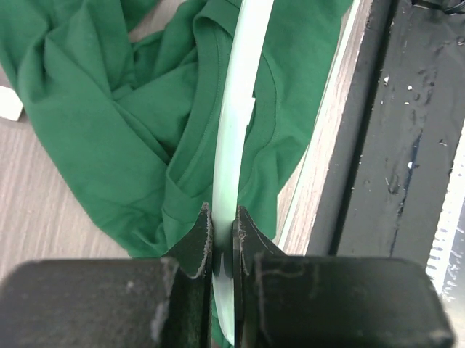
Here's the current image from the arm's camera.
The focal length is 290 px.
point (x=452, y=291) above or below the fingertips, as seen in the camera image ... Below.
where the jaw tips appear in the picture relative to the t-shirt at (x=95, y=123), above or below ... Below.
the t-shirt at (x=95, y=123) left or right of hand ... Left.
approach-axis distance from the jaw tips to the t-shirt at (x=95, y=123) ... 11.3cm.
